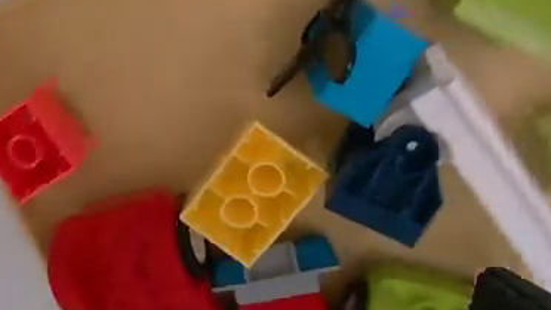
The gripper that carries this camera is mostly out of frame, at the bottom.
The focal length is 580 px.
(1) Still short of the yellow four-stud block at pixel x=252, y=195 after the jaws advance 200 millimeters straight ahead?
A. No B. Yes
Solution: A. No
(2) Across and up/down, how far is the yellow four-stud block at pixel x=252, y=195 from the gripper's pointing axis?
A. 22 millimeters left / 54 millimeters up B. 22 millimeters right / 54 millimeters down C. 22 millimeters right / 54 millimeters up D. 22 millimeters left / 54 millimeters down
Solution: B. 22 millimeters right / 54 millimeters down
